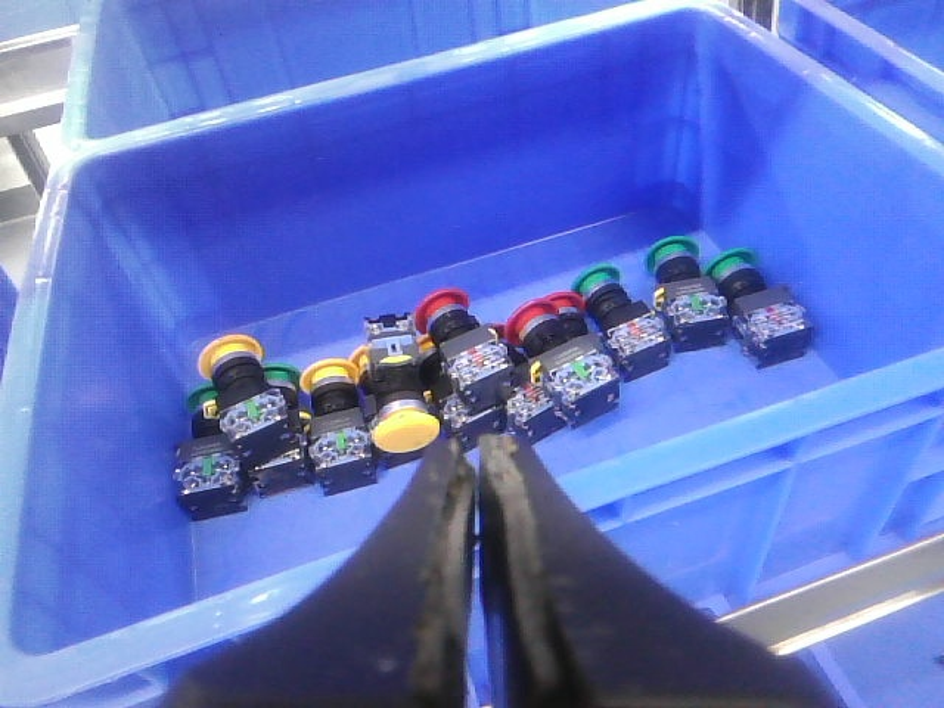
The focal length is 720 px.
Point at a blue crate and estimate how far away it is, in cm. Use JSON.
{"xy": [155, 59], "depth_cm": 69.2}
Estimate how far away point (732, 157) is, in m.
0.49
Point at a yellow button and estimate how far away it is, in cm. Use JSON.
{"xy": [407, 428], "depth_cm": 40.2}
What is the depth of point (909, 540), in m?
0.36
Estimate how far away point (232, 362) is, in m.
0.43
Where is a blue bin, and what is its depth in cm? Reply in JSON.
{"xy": [490, 168], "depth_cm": 51.0}
